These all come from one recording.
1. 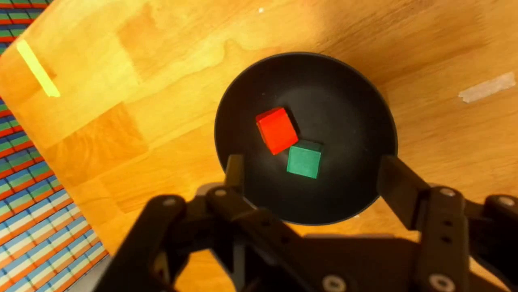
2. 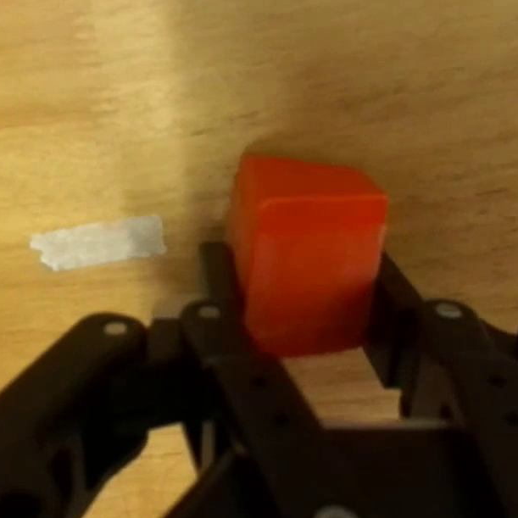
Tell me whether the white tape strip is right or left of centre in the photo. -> left
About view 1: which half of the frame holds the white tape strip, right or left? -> right
